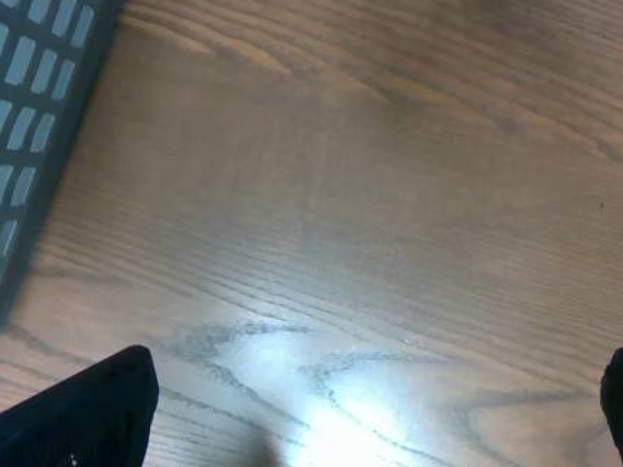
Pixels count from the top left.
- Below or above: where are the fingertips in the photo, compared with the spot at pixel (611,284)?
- In the photo, the fingertips are below the spot at pixel (611,284).
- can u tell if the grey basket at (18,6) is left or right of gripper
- Pretty sure it's left.
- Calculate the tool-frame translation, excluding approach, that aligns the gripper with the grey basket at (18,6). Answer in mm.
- Go 185 mm left and 61 mm up.
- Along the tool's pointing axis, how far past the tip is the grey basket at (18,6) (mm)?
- Looks like 187 mm.
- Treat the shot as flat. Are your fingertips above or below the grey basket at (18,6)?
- In the shot, the fingertips are below the grey basket at (18,6).
